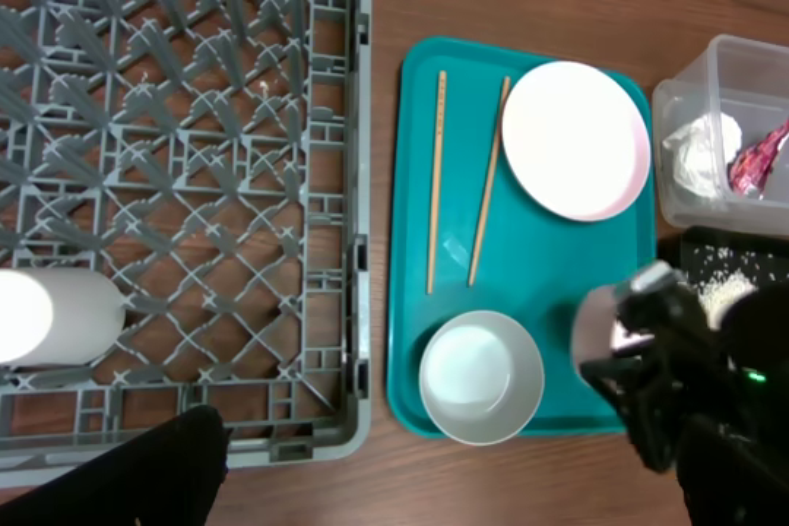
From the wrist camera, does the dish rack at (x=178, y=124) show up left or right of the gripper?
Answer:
Left.
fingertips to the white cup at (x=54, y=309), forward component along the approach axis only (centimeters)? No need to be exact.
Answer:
18 centimeters.
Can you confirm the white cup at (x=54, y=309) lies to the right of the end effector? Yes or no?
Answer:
No.
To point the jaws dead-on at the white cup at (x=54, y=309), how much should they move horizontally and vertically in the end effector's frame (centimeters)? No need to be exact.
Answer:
25 centimeters left; 8 centimeters down.
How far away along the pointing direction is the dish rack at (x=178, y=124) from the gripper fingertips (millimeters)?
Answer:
360 millimeters.
